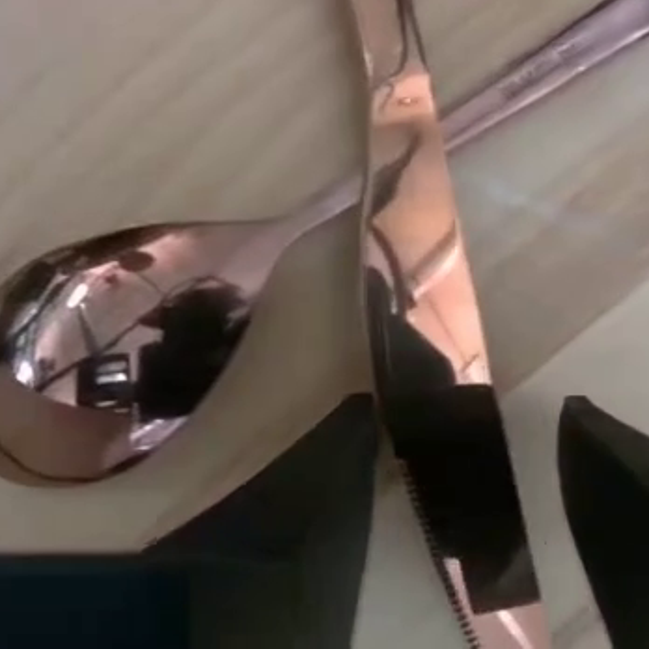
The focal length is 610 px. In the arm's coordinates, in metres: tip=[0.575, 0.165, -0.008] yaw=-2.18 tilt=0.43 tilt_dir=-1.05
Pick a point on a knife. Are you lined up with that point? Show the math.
Knife: pixel (405, 258)
Going straight down, the gripper lands at: (455, 419)
Error right in the image: about -0.013 m
Error up in the image: about 0.026 m
Image right, in the arm's axes = (cos(yaw), sin(yaw)) = (cos(-2.18), sin(-2.18)) = (-0.572, -0.820)
Image up, in the arm's axes = (-sin(yaw), cos(yaw)) = (0.820, -0.572)
Move = error right * image right + error up * image up = -0.013 * (-0.572, -0.820) + 0.026 * (0.820, -0.572) = (0.029, -0.004) m
Goal = tip + move = (0.575, 0.165) + (0.029, -0.004) = (0.604, 0.161) m
Distance to move = sqrt(0.029^2 + (-0.004)^2) = 0.029 m
Lined up (within 0.02 m)? 0.029 >= 0.02, so no
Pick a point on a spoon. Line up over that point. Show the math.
Spoon: pixel (118, 359)
Going straight down, the gripper lands at: (455, 419)
Error right in the image: about -0.053 m
Error up in the image: about 0.012 m
Image right, in the arm's axes = (cos(yaw), sin(yaw)) = (cos(-2.18), sin(-2.18)) = (-0.572, -0.820)
Image up, in the arm's axes = (-sin(yaw), cos(yaw)) = (0.820, -0.572)
Move = error right * image right + error up * image up = -0.053 * (-0.572, -0.820) + 0.012 * (0.820, -0.572) = (0.040, 0.037) m
Goal = tip + move = (0.575, 0.165) + (0.040, 0.037) = (0.615, 0.202) m
Distance to move = sqrt(0.040^2 + 0.037^2) = 0.054 m
Already lined up (within 0.02 m)? 0.054 >= 0.02, so no
